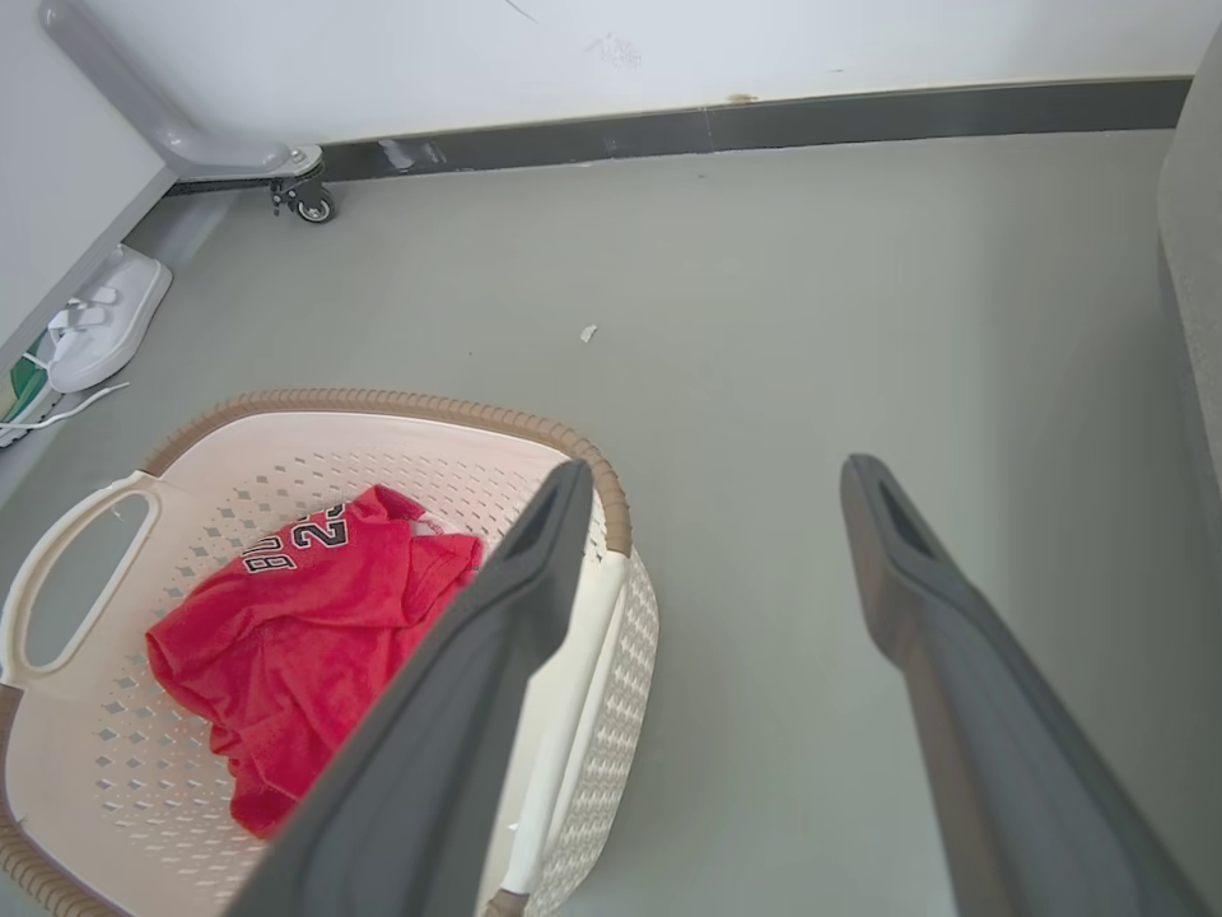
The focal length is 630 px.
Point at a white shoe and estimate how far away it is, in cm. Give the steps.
Pixel: (97, 329)
Endpoints: (50, 385), (159, 264)
Span in the image = √((159 - 50)² + (385 - 264)²) = 163 px
Physical span ≈ 16.7 cm
Distance = focal length · physical span / span in the image = 630 · 16.7 / 163 = 64.5 cm
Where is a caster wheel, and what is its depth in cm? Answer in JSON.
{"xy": [317, 212], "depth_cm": 66.8}
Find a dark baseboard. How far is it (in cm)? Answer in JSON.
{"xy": [1120, 103], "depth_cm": 48.8}
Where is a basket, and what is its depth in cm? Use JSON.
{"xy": [107, 829], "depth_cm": 26.3}
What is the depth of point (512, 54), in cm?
55.3
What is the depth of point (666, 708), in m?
0.357
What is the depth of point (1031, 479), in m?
0.381
